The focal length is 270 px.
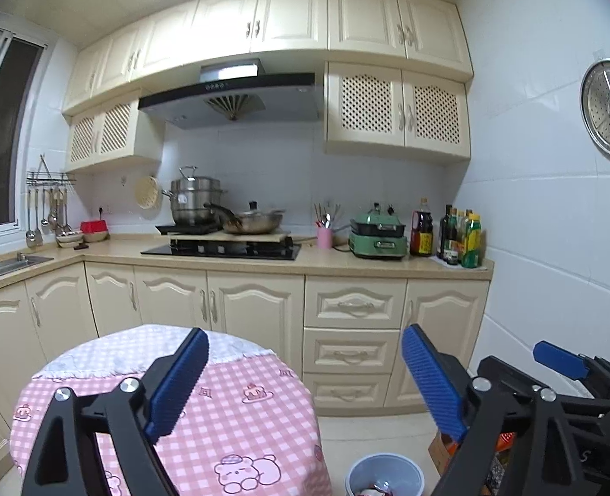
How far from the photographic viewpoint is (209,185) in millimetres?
1296

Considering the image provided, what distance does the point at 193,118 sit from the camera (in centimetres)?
136.7

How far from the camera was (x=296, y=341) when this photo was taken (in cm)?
107.0

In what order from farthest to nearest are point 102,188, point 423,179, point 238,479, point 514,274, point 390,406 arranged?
1. point 102,188
2. point 423,179
3. point 390,406
4. point 514,274
5. point 238,479

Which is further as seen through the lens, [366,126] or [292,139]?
[292,139]

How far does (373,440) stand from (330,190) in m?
1.359

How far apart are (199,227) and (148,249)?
1.131 ft

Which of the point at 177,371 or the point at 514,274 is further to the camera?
the point at 514,274

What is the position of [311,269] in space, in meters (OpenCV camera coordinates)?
(0.025, 0.083, 1.010)

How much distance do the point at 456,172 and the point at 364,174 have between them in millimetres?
550

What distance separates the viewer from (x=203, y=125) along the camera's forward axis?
4.907 ft

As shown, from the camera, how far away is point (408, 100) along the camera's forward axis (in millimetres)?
1119

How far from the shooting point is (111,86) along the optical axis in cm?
107.8

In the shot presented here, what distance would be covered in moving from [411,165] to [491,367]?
61.43 inches

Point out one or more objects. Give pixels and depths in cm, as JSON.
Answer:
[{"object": "pink checked tablecloth", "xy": [233, 405], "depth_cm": 36.4}]

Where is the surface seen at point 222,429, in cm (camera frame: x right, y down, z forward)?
(-12.1, 26.3, 30.9)

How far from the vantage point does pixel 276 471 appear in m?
0.241

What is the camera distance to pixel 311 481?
24.0 cm
